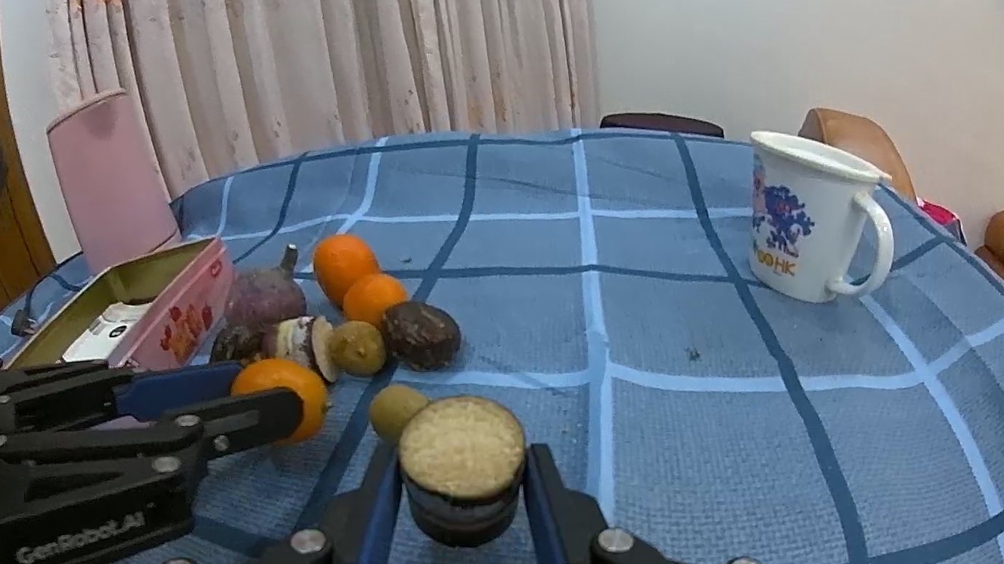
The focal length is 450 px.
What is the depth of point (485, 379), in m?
0.207
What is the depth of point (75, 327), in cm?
27.3
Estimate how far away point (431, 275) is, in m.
0.297
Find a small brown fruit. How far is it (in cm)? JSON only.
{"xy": [356, 341], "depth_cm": 20.9}
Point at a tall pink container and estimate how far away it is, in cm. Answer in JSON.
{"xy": [102, 151], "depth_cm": 34.9}
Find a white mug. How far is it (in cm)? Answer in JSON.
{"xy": [813, 200], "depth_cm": 18.8}
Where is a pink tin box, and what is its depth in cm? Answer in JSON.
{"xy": [146, 315], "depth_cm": 21.4}
